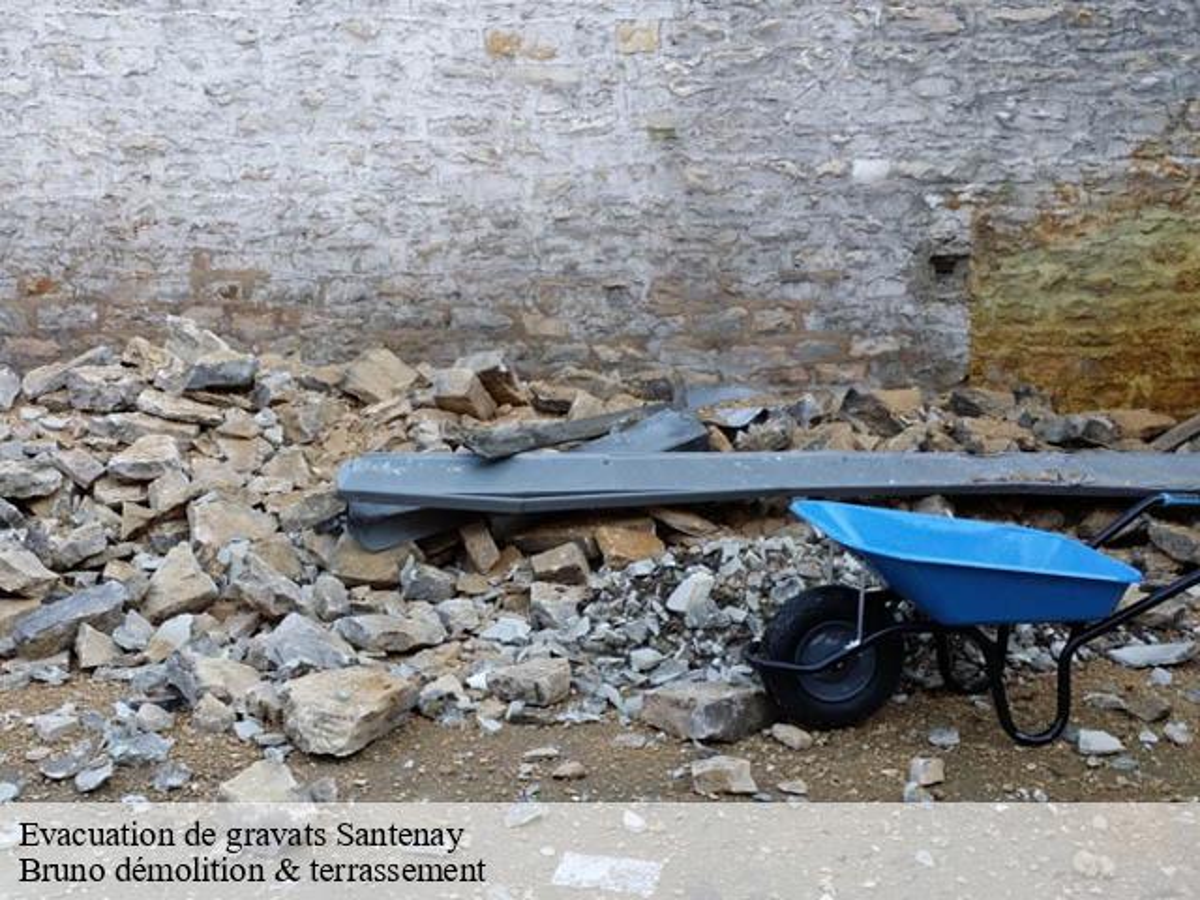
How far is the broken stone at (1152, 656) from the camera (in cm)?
457.0
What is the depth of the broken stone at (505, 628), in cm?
467.6
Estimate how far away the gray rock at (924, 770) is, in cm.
381.6
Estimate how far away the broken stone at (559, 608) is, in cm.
478.1
